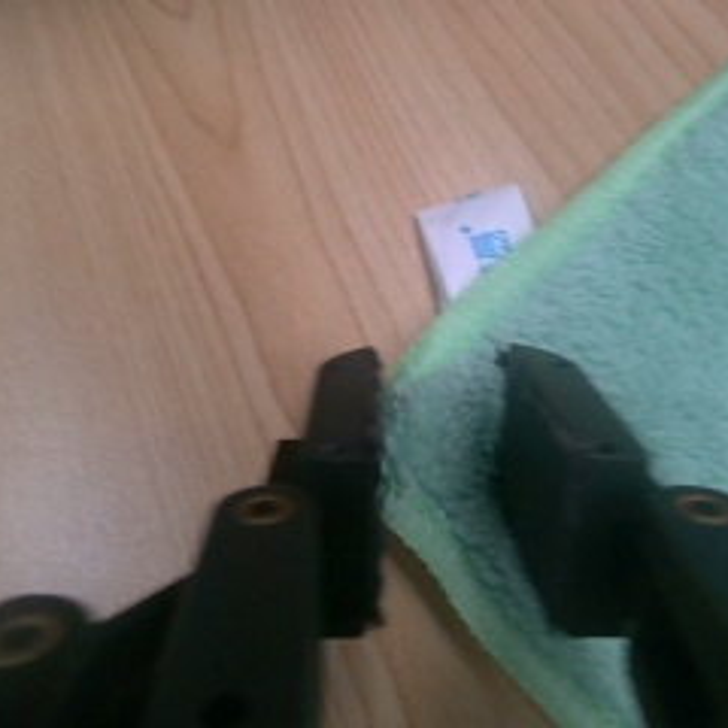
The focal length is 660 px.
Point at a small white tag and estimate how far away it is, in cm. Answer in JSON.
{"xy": [477, 225], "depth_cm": 13.0}
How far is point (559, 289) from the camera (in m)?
0.104
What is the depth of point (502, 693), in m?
0.089
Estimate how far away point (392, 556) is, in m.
0.092
